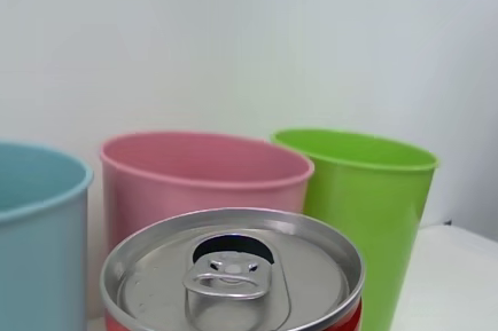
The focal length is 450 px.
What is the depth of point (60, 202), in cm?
22.3
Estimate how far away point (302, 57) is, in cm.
54.2
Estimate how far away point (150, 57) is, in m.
0.442
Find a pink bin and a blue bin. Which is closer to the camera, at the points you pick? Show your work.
Pink bin: at (139, 180), depth ≈ 28.6 cm
Blue bin: at (28, 223), depth ≈ 20.9 cm
Comparison: 20.9 < 28.6
Closer to the camera: blue bin
